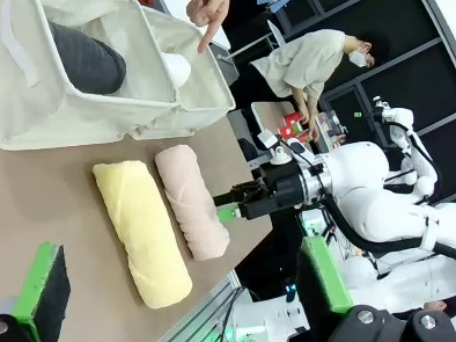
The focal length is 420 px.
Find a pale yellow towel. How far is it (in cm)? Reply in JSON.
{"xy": [144, 234], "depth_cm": 57.0}
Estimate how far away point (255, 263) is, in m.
2.20
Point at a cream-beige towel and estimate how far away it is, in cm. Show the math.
Location: (192, 196)
Edge pixels: (169, 147), (215, 257)
Apparent size = √((215 − 169)² + (257 − 147)²) = 119 px
Physical size ≈ 21.6 cm
Depth = focal length × physical size ÷ apparent size = 420 × 21.6 ÷ 119 = 76.2 cm
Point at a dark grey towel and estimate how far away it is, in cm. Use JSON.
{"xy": [86, 58], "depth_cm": 58.9}
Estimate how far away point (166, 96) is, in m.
0.68
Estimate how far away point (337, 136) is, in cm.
404.5
